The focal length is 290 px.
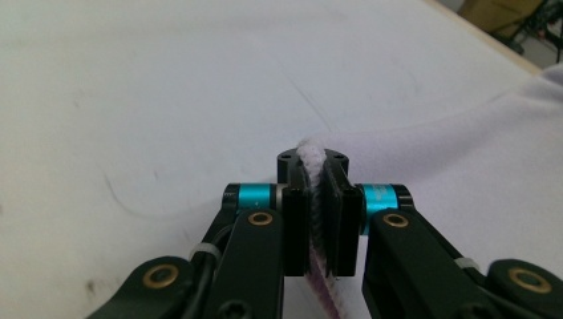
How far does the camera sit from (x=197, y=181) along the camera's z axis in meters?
0.16

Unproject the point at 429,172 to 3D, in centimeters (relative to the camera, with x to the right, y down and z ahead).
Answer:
(10.4, 0.9, 20.3)

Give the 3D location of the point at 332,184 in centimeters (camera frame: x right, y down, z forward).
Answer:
(1.5, 0.7, 8.6)

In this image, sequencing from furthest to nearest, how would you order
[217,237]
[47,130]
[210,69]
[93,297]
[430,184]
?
[210,69]
[430,184]
[47,130]
[93,297]
[217,237]

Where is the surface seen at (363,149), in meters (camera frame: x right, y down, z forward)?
(0.052, -0.006, 0.184)

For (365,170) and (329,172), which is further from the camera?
(365,170)

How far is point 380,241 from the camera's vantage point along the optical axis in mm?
67

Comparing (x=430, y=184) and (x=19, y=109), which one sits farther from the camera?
(x=430, y=184)

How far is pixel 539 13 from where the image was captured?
6.961ft

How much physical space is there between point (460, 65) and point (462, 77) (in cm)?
2.7

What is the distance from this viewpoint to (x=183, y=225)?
143mm

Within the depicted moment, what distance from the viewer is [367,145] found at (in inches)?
7.33

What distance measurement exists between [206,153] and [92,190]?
0.06 meters

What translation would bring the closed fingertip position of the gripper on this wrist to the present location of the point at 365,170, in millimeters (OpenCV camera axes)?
(43, -1, 66)

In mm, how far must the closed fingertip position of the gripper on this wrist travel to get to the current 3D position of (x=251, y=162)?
69

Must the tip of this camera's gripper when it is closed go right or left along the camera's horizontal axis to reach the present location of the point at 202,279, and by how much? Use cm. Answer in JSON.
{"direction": "left", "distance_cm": 2.5}

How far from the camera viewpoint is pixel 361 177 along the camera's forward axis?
0.583ft

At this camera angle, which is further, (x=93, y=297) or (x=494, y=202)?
(x=494, y=202)

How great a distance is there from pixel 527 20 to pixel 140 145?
293.1 cm

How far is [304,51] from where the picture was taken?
0.27m

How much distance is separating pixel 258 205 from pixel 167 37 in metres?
0.21

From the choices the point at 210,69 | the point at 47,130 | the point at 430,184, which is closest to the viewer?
the point at 47,130

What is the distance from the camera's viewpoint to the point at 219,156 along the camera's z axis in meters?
0.17

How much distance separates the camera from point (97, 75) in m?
0.19

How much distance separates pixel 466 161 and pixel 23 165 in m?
0.28

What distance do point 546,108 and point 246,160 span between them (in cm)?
32.1

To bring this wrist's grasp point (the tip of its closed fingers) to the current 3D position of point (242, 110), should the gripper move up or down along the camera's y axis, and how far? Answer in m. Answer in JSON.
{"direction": "up", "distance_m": 0.042}
